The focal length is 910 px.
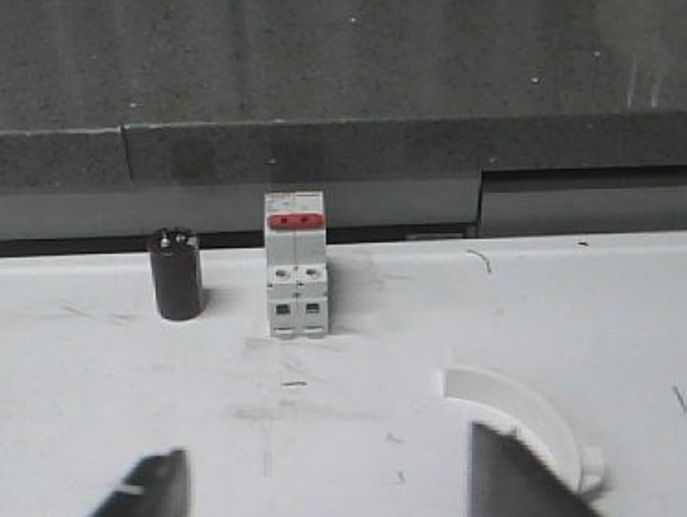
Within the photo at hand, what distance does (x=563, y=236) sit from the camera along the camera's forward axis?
0.63 m

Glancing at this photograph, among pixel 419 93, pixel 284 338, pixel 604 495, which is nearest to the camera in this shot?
pixel 604 495

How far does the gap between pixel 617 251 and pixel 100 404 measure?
346 mm

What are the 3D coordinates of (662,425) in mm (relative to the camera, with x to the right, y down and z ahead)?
(167, 88, 487)

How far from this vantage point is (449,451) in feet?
1.55

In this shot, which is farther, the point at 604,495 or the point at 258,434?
the point at 258,434

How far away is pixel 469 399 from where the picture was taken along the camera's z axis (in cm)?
50.2

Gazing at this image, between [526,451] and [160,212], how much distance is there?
52.2 centimetres

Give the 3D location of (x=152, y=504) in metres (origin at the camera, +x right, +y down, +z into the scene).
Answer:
(-0.020, 0.026, 0.094)

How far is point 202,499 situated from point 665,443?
0.24 meters

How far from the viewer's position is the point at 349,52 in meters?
0.64

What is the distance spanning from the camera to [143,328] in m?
0.55

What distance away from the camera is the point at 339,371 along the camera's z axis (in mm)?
519

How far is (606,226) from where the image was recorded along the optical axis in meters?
0.64

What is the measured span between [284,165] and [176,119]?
0.07m

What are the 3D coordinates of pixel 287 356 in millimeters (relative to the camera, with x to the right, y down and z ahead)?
(-32, 57, 529)

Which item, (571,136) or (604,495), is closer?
(604,495)

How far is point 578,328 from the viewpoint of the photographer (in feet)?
1.80

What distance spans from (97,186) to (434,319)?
228mm

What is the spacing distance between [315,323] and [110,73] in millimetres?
231

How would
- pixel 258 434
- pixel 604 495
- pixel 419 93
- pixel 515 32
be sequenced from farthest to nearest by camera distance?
pixel 515 32
pixel 419 93
pixel 258 434
pixel 604 495

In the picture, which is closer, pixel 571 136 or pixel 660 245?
pixel 571 136

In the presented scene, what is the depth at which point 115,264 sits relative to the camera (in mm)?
603
